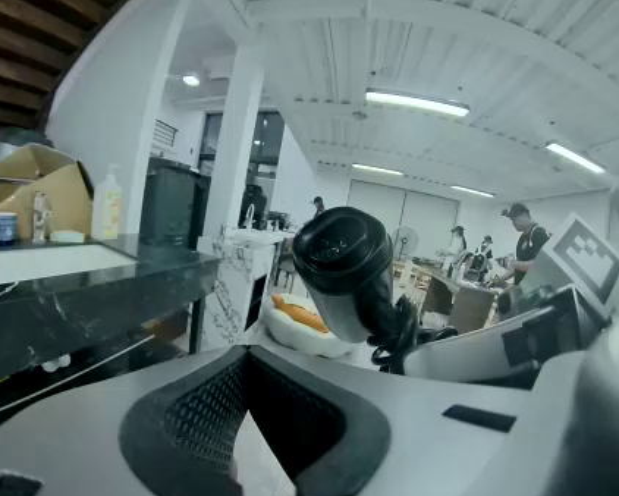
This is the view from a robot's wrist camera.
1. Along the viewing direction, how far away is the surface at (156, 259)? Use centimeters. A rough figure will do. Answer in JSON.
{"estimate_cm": 60}
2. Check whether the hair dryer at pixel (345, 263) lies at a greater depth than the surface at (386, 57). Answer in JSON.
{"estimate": false}
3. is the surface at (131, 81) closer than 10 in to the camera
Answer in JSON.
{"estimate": false}
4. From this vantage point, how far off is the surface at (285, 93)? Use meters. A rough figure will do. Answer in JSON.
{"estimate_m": 2.73}
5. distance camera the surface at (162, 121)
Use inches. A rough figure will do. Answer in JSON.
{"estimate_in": 195}
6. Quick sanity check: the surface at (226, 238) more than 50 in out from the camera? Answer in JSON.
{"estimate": true}
